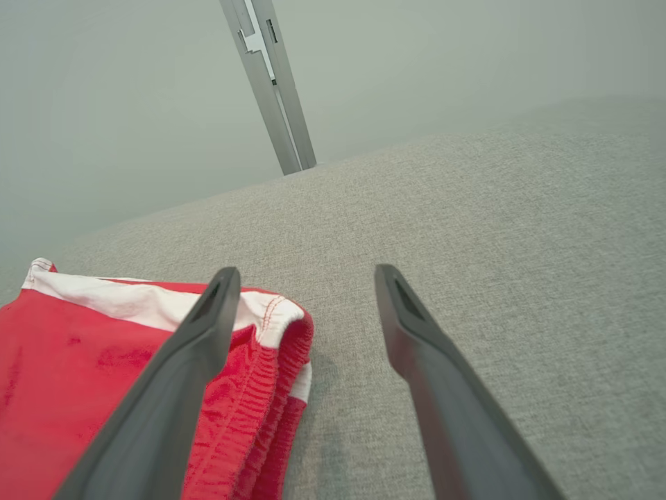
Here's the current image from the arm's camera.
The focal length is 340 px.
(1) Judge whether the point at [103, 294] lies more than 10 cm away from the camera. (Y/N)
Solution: Y
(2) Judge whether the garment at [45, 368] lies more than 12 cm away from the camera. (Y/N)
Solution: Y
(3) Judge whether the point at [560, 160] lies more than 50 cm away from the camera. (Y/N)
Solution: N
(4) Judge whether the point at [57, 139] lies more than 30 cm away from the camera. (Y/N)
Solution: Y
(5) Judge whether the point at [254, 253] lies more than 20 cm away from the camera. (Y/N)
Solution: Y
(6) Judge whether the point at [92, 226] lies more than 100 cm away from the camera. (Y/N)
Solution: N
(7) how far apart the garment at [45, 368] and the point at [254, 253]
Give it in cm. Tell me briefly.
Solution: Straight line: 17.7 cm.
